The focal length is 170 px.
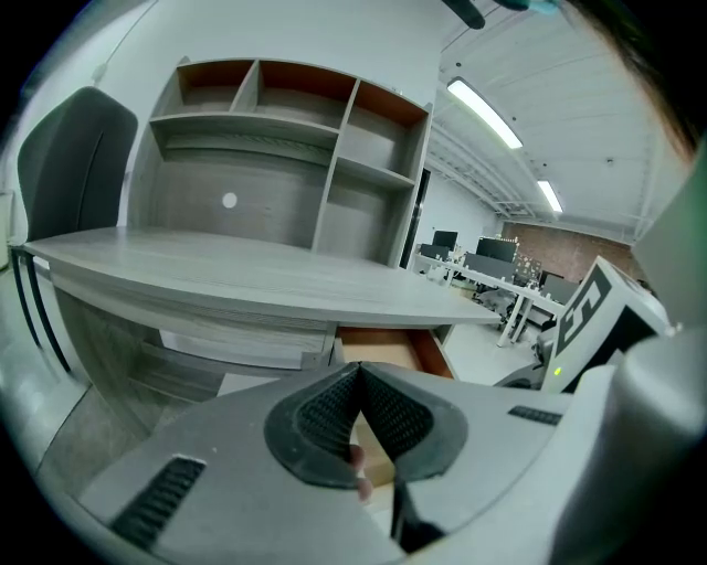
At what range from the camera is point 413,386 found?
6.7 cm

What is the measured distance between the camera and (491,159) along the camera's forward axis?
6.686ft

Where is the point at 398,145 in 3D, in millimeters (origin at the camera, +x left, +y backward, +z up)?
(-162, -508, 506)

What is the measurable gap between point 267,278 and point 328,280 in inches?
3.21

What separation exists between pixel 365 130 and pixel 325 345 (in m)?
0.67

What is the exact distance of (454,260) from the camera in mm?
2603

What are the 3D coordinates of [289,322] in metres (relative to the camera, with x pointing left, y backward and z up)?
(0.075, -0.184, -0.049)

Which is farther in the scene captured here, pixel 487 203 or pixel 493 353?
pixel 487 203

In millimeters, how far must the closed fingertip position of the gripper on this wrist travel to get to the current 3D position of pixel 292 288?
106

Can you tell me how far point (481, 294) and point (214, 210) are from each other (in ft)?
11.18

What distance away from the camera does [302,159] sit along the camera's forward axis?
17.63 inches

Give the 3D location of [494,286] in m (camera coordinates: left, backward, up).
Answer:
(-1.774, -1.753, -0.070)

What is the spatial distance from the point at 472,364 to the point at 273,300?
171.3 cm

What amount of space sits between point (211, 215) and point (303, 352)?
0.56 meters

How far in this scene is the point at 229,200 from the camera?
43.3 centimetres

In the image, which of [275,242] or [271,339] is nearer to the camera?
[271,339]

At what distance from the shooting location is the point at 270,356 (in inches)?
7.62

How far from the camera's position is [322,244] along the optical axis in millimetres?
557

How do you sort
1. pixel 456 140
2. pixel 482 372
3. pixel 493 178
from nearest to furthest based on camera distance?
pixel 482 372, pixel 456 140, pixel 493 178

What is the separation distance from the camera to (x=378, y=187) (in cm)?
54.2

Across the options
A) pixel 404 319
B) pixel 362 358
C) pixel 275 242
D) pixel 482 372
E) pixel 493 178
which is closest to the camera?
pixel 404 319

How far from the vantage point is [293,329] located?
188mm

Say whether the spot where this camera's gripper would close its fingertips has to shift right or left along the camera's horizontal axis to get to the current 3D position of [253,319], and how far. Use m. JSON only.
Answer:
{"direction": "left", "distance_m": 0.123}

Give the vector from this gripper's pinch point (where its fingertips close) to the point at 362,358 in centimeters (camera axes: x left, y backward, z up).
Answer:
(-0.6, -16.1, -8.0)

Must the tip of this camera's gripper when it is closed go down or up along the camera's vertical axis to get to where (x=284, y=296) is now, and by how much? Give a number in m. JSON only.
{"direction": "up", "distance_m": 0.039}

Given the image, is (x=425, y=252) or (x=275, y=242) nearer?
(x=275, y=242)

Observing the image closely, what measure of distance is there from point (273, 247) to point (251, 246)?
0.06 m
